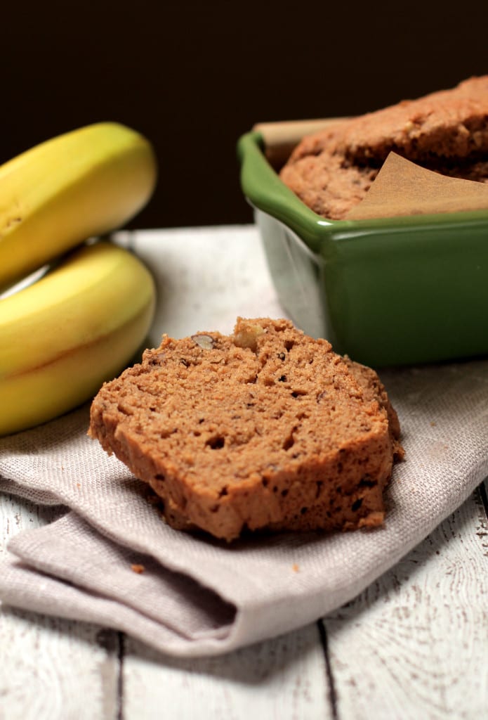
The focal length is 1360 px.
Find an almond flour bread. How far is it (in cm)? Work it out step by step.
Pixel: (252, 430)
Opposite edges: (93, 405), (401, 454)
Size in the image = √((401 - 93)² + (454 - 405)²) = 312 px
True size ≈ 10.0 cm
Distance = focal length · true size / size in the image = 1360 · 10.0 / 312 = 43.6 cm
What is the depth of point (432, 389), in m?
0.507
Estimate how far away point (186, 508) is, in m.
0.420
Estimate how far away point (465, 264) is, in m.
0.491
